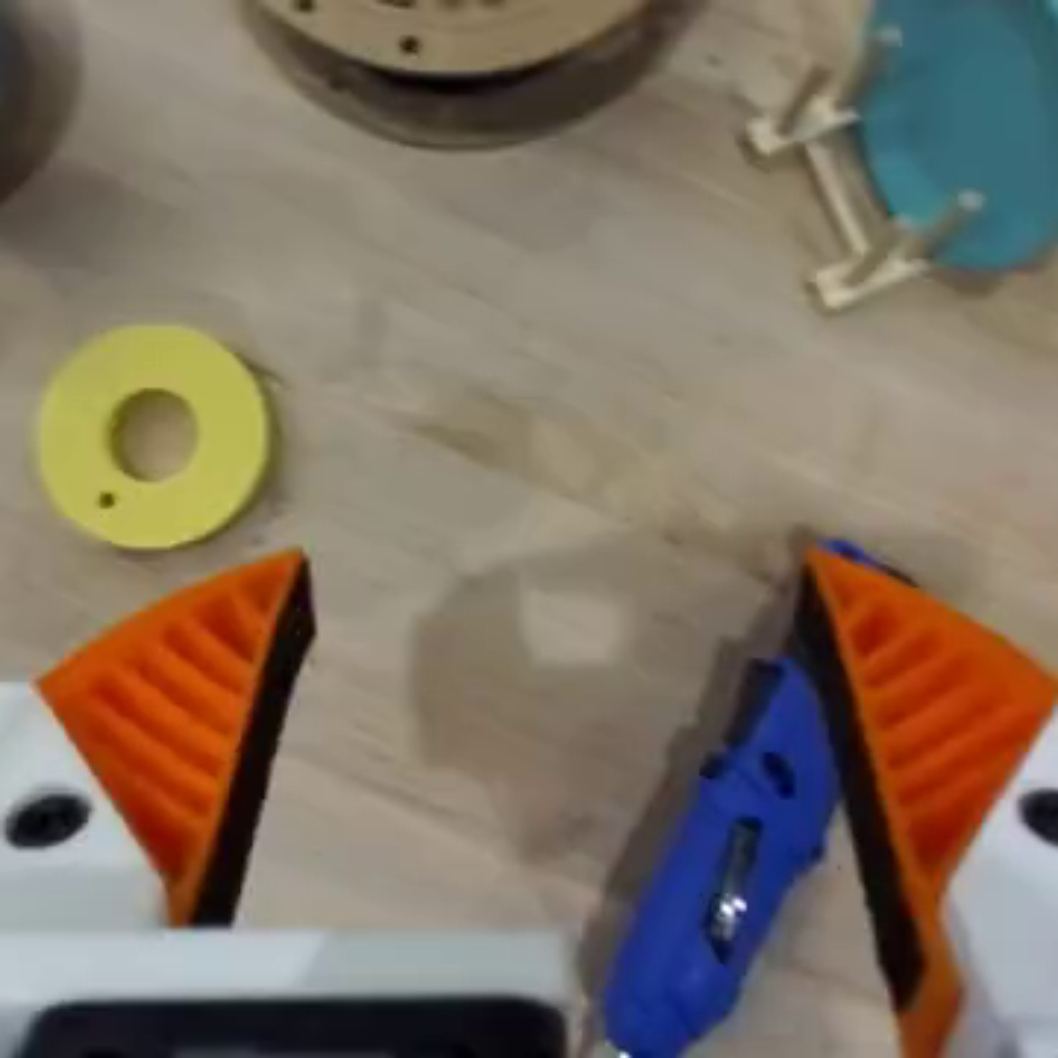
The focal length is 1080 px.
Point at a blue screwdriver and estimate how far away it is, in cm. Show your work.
Pixel: (750, 836)
Opposite edges: (671, 840), (786, 894)
Span in pixels = √((786 - 671)² + (894 - 840)²) = 127 px
Real span ≈ 4.5 cm
Distance = focal length · real span / span in pixels = 1080 · 4.5 / 127 = 38.3 cm
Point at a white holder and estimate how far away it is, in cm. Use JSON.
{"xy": [894, 248], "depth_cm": 40.9}
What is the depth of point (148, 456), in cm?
43.2
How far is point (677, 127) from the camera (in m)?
0.450
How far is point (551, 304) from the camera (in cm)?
44.4
